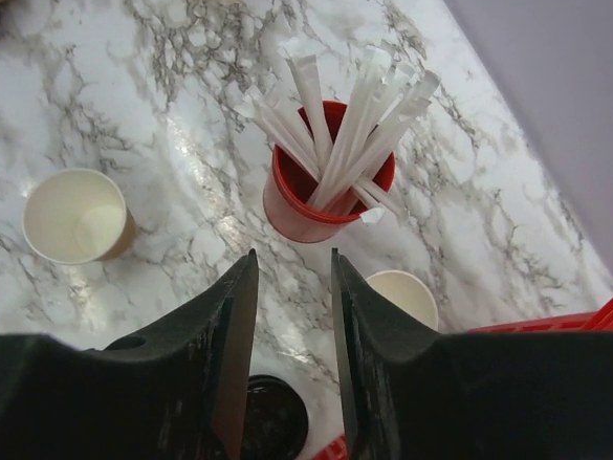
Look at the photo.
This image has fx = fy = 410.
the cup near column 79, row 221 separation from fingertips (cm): 39.1
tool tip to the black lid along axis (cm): 2.8
